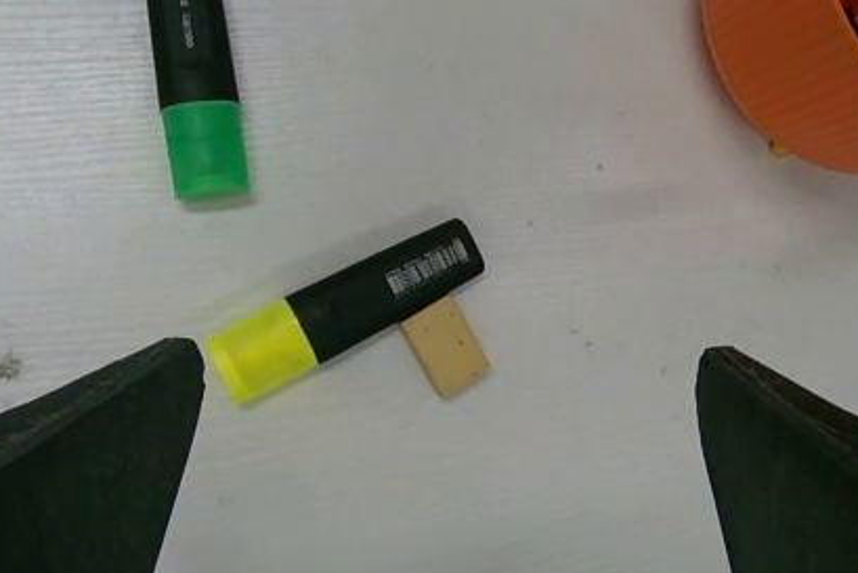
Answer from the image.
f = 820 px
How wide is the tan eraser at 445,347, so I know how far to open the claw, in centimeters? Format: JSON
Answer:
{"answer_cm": 2.2}
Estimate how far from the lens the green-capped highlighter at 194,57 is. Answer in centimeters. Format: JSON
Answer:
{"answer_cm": 28.6}
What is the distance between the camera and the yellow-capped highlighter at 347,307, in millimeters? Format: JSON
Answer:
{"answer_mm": 293}
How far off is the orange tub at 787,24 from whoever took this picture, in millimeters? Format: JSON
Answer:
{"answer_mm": 287}
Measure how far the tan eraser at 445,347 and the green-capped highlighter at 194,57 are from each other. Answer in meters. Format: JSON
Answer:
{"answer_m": 0.137}
